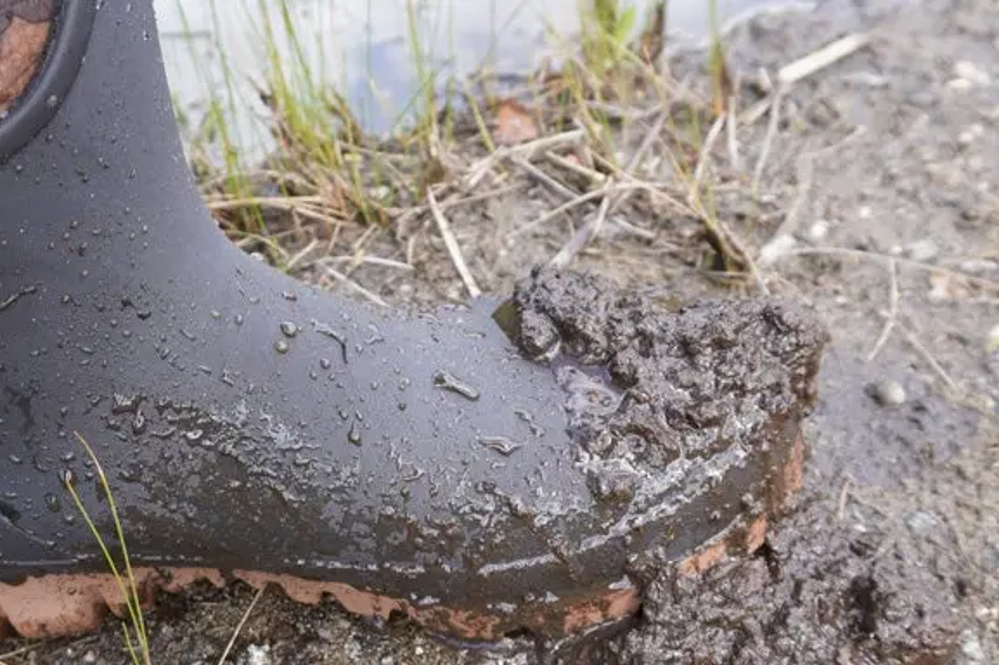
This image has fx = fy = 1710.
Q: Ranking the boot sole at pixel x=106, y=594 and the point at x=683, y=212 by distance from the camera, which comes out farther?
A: The point at x=683, y=212.
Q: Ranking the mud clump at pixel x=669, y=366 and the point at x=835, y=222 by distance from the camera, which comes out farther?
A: The point at x=835, y=222.
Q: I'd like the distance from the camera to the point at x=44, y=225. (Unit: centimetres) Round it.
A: 48 centimetres.
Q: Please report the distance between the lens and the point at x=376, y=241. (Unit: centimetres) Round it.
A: 79 centimetres.
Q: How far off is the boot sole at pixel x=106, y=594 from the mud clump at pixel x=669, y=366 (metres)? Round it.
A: 0.20 metres.
